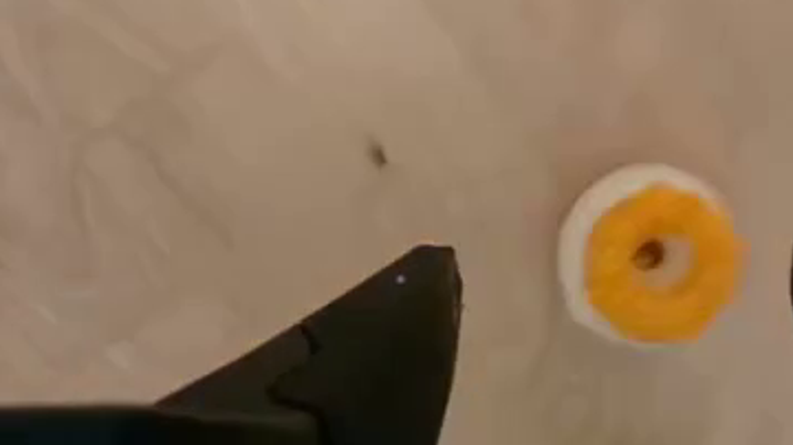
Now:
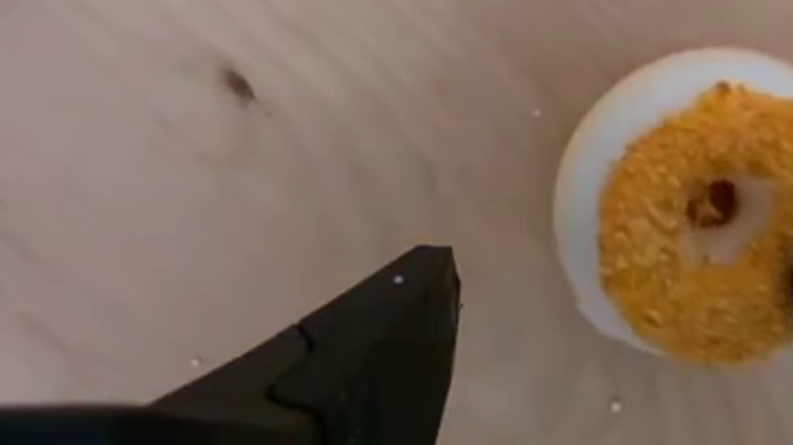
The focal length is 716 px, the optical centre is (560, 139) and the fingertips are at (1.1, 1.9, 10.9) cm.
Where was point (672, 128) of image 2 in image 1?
[634, 206]
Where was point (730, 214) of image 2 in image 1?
[658, 261]
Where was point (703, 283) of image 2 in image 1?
[642, 297]
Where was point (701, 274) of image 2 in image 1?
[641, 292]
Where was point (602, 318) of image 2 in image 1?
[581, 311]
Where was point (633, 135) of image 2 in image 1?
[612, 208]
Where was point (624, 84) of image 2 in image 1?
[605, 178]
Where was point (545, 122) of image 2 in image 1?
[557, 196]
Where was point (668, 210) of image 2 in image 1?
[628, 248]
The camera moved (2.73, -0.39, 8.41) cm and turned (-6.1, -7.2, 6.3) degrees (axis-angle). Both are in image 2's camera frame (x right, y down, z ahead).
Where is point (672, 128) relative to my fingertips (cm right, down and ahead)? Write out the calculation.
In image 1: (634, 206)
Lens distortion: small
With the camera's turn undone = (634, 206) rotated by (6.1, 7.2, -6.3) degrees = (729, 117)
Shift in x = 729 - 672 = 57 px
Pixels from centre = 729 - 560 = 169 px
Depth = (focal length * move right - pixels from centre * move ahead) / shift = (716 * 2.73 - 169 * 8.41) / 57 = (1954.68 - 1421.29) / 57 = 533.39 / 57 = 9.4 cm
Right of the camera = (x - centre x) * depth / focal length = (672 - 560) * 9.4 / 716 = 1.5 cm
Down from the camera = (y - centre y) * depth / focal length = (128 - 139) * 9.4 / 716 = -0.1 cm
Offset = (right, down, depth) - fingertips = (1.5, -0.1, 9.4) - (1.1, 1.9, 10.9) = (0.4, -2.0, -1.5) cm
Between the fingers? no
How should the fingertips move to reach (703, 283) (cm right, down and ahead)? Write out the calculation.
In image 1: (642, 297)
Lens distortion: small
With the camera's turn undone = (642, 297) rotated by (6.1, 7.2, -6.3) degrees = (746, 207)
Shift in y = 207 - 283 = -76 px
Pixels from centre = 207 - 139 = 68 px
Depth = (focal length * move down - pixels from centre * move ahead) / shift = (716 * (-0.39) - 68 * 8.41) / (-76) = (-279.24 - 571.88) / (-76) = -851.12 / (-76) = 11.2 cm
Right of the camera = (x - centre x) * depth / focal length = (703 - 560) * 11.2 / 716 = 2.2 cm
Down from the camera = (y - centre y) * depth / focal length = (283 - 139) * 11.2 / 716 = 2.3 cm
Offset = (right, down, depth) - fingertips = (2.2, 2.3, 11.2) - (1.1, 1.9, 10.9) = (1.1, 0.4, 0.3) cm
Between the fingers? yes
